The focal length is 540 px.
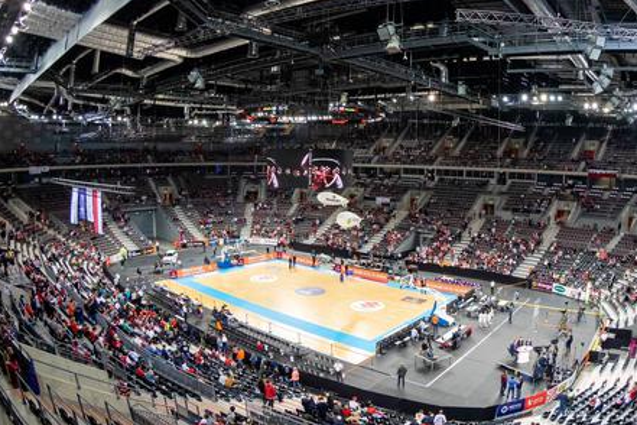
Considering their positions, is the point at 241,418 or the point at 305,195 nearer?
the point at 241,418

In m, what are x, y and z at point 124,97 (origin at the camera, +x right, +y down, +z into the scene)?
(-11.39, -6.88, 33.09)

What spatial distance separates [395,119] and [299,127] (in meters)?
11.4

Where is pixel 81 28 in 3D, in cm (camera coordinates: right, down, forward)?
(-840, -662, 1990)

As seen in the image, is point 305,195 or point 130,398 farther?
point 305,195

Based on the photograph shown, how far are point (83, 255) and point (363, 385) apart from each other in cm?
2317

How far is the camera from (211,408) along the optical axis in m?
16.7

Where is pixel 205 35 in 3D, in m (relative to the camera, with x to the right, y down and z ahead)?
(-4.24, -6.76, 20.76)

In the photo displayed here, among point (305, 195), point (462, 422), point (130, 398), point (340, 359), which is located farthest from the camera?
point (305, 195)

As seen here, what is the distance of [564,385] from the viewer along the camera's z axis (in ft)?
66.5

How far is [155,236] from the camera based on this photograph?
51918 millimetres

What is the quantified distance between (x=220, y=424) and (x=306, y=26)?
16776 mm

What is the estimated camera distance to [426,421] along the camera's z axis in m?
17.1

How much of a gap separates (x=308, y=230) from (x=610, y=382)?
32.5 m

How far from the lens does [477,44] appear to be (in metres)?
17.9

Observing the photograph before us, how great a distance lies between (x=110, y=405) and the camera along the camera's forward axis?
45.6ft

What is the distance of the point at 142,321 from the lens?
2414cm

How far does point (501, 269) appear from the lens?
35960 millimetres

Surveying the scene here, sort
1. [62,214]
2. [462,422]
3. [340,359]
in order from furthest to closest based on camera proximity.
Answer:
[62,214] → [340,359] → [462,422]

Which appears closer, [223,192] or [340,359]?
[340,359]

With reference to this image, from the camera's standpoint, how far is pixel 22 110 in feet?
138

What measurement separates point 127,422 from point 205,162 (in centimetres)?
4868

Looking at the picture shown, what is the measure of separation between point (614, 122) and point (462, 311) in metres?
26.3
